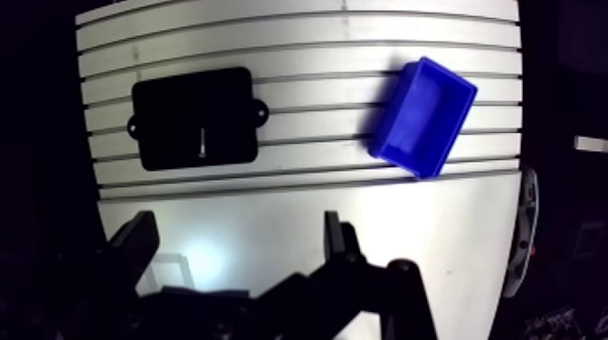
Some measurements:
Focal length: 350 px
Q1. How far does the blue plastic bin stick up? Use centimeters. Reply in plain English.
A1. As it sits, the blue plastic bin is 7.2 cm tall.

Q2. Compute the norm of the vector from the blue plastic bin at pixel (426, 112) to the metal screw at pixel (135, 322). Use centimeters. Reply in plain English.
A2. Measured in 3D, the distance from the blue plastic bin at pixel (426, 112) to the metal screw at pixel (135, 322) is 54.2 cm.

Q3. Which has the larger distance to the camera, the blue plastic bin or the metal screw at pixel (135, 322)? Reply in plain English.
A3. Between the blue plastic bin and the metal screw at pixel (135, 322), the one lying at greater depth is the blue plastic bin.

